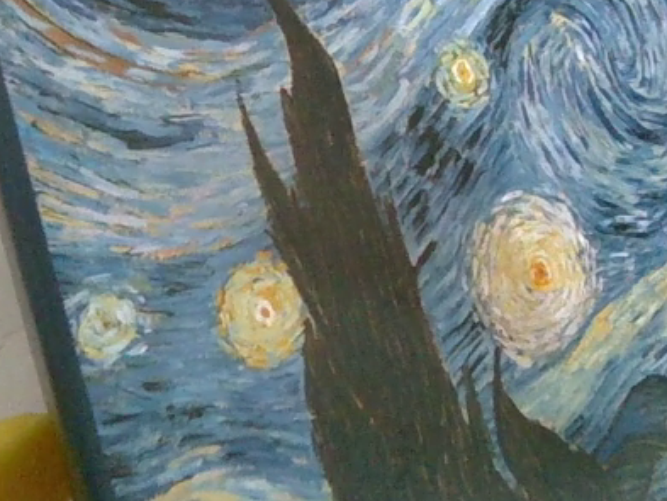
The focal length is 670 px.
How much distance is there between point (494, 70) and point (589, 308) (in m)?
0.037

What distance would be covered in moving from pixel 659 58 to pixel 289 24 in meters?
0.066

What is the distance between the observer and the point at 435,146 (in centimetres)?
8.6

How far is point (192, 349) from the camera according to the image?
0.237 ft

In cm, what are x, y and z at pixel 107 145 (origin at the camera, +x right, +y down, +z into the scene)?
(-2.3, -1.1, 6.9)

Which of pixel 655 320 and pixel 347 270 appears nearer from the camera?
pixel 347 270

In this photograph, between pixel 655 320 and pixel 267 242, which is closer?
pixel 267 242

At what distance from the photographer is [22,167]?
0.215 feet

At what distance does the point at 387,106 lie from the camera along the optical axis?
0.273ft

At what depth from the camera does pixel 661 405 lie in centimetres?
10.2

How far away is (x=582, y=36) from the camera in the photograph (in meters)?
0.099

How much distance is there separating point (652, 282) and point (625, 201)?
14mm

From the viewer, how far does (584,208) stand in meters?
0.097

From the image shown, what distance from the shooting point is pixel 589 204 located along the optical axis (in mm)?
97

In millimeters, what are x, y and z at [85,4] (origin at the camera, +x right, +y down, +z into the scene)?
(-25, -25, 68)

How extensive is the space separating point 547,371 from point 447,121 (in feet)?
0.122

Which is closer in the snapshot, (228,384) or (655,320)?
(228,384)

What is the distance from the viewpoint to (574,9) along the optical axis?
0.099 metres

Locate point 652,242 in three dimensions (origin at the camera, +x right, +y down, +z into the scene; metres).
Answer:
(0.050, -0.001, 0.102)

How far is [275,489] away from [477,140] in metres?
0.050
